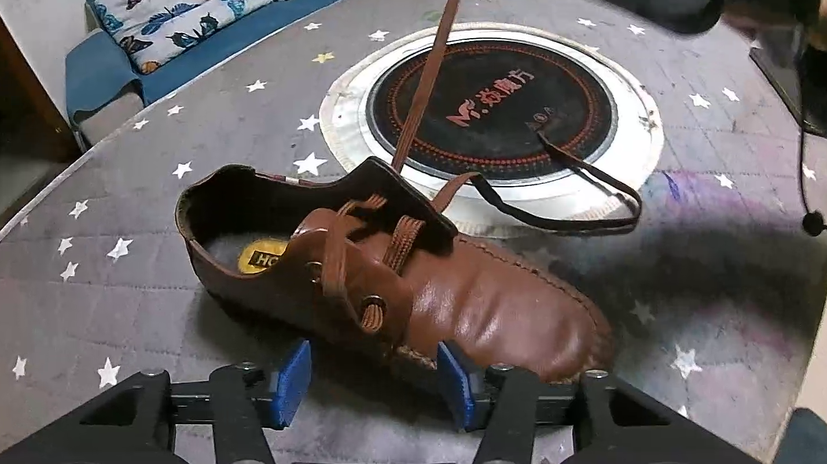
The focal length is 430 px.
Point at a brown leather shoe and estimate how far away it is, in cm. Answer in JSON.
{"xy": [379, 274], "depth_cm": 17.9}
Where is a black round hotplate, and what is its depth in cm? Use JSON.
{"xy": [499, 91], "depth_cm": 38.1}
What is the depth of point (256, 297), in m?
0.215
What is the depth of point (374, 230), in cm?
21.2
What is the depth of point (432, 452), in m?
0.207
